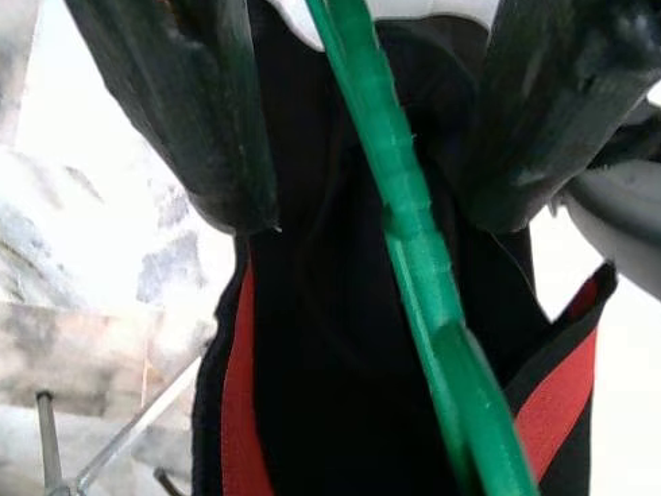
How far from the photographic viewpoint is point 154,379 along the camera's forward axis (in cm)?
106.1

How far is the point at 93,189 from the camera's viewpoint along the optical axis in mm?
851

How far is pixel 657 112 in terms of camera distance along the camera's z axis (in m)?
0.375

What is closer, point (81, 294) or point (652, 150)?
point (652, 150)

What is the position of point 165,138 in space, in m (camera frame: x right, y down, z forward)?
(-0.021, -0.014, 0.069)

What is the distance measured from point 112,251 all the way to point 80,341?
0.778 feet

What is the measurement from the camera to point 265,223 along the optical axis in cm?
9.9

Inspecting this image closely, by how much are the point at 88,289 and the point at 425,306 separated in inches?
38.93

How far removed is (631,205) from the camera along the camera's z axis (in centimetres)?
32.6

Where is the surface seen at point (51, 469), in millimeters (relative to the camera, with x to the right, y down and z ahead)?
(-479, 381, 899)

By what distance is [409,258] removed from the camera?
7.6cm

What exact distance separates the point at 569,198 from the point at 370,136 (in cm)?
35.9

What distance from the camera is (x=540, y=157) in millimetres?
74

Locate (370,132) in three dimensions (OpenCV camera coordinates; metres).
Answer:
(0.006, -0.016, 0.076)

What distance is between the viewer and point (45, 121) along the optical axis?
801 mm

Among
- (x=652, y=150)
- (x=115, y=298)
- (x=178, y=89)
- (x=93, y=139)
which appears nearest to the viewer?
(x=178, y=89)

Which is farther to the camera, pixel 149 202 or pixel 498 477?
pixel 149 202

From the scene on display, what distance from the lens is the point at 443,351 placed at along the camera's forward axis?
72 millimetres

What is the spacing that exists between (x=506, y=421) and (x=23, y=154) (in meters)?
0.926

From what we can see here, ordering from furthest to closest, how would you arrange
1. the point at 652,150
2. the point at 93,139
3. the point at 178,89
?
the point at 93,139
the point at 652,150
the point at 178,89

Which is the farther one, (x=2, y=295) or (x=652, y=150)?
(x=2, y=295)

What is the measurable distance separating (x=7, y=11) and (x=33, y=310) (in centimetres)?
52.4

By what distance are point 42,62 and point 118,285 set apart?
37.7 cm
